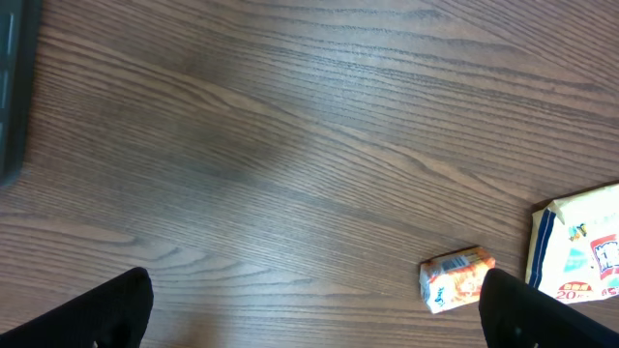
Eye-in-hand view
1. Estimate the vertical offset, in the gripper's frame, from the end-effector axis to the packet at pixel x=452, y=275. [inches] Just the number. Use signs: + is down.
6.4
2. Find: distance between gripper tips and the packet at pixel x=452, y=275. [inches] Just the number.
11.0
